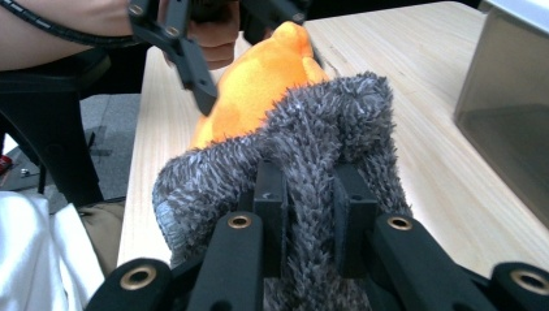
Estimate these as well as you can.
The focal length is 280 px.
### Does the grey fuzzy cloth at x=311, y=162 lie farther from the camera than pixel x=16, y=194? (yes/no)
No.

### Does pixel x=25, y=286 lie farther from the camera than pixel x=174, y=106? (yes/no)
No.

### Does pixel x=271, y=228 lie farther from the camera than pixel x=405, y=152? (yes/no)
No.

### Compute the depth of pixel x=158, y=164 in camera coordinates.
28.4 centimetres.

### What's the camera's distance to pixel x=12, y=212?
28.8 centimetres.

